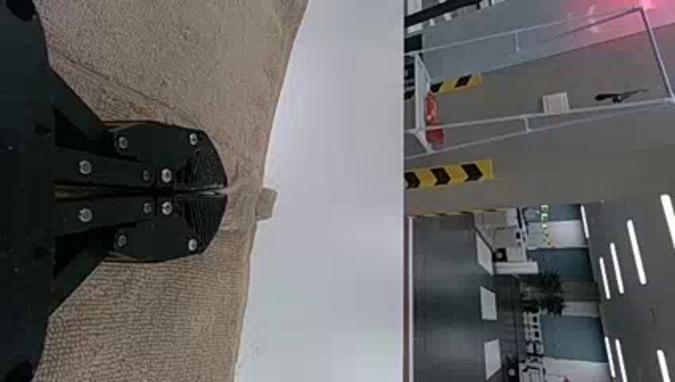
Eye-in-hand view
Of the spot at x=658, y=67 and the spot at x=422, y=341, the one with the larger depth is the spot at x=422, y=341.
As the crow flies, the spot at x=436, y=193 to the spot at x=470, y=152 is 0.4 meters.
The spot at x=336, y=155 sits 0.4 meters from the camera.
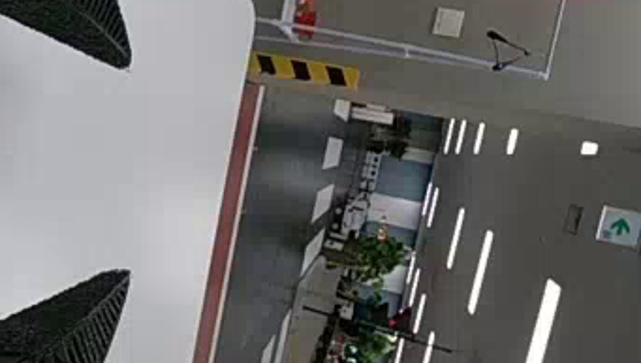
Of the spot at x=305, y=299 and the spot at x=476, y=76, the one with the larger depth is the spot at x=305, y=299.
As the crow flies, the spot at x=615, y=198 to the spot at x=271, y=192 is 2.9 meters.
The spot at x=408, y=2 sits 2.0 meters from the camera.
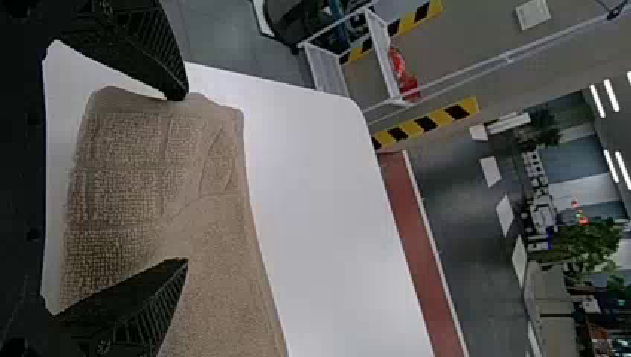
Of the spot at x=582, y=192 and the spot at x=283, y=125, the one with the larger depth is the spot at x=582, y=192.
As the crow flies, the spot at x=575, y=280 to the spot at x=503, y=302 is 4.5 meters.
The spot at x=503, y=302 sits 4.5 meters from the camera.
